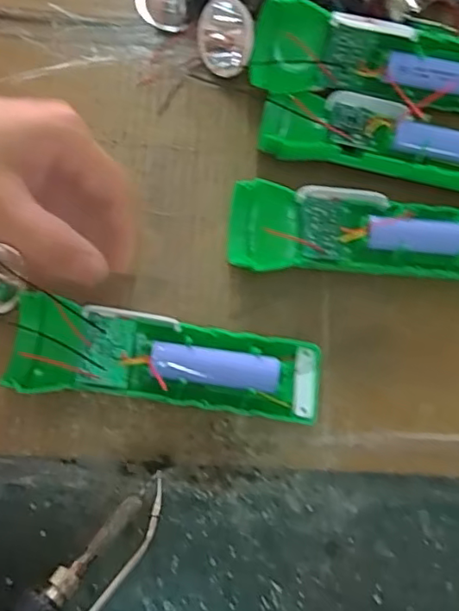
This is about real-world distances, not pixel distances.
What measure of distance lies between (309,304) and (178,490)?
0.123m

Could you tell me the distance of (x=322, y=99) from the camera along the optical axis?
337mm

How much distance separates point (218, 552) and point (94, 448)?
8.3 cm

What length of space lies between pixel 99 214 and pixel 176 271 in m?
0.071

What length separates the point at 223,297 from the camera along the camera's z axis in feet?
1.058

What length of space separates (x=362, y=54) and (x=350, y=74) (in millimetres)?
12

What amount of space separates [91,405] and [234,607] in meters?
0.124

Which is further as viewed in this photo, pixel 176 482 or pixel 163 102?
pixel 163 102

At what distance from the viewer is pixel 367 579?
297 mm

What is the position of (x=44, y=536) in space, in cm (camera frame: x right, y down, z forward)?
(-9.5, 11.8, 29.2)

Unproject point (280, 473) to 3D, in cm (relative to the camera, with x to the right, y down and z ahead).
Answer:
(2.7, 8.8, 30.3)

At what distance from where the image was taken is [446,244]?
0.311 m

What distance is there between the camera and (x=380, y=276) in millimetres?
329

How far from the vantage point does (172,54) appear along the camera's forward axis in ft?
1.162

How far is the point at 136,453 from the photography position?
0.301 meters

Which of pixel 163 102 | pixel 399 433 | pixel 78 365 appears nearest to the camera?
pixel 78 365

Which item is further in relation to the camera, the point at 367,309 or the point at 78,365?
the point at 367,309

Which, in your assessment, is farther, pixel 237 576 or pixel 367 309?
pixel 367 309

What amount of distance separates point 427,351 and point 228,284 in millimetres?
116

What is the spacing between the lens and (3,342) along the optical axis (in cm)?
30.6

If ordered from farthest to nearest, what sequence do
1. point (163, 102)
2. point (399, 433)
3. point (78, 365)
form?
point (163, 102)
point (399, 433)
point (78, 365)

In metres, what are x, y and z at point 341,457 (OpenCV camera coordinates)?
(0.058, 0.080, 0.306)

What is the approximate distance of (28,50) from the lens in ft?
1.141
